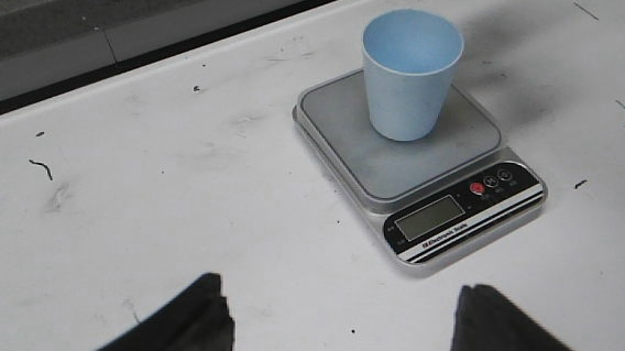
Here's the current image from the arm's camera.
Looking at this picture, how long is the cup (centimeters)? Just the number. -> 10.0
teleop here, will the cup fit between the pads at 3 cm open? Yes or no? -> No.
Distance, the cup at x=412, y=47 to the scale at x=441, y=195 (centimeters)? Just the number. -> 12.1
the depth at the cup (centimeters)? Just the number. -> 43.7
